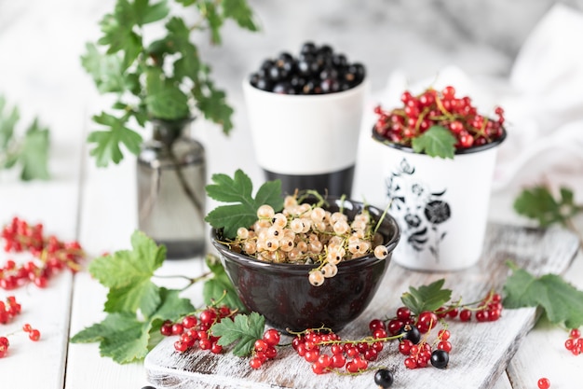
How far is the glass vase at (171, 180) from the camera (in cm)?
102.4
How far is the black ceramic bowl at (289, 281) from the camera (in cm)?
84.8
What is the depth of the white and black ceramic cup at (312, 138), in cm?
102.3
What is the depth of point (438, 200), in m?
0.963
